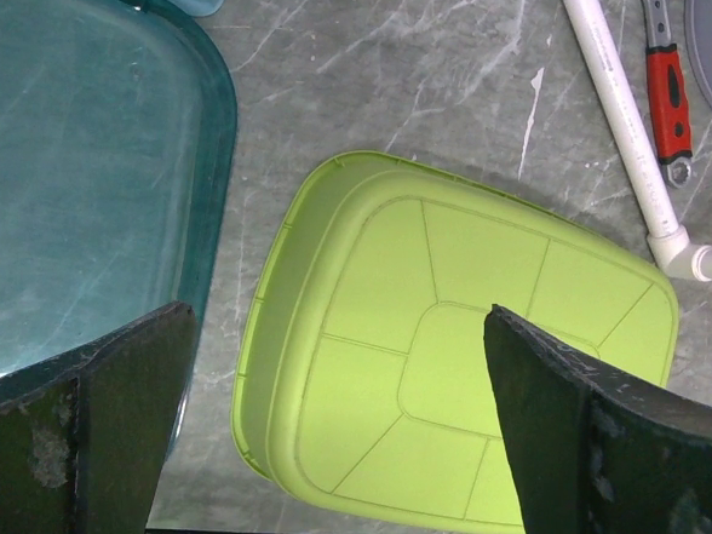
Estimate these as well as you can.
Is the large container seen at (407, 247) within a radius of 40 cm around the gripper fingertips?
yep
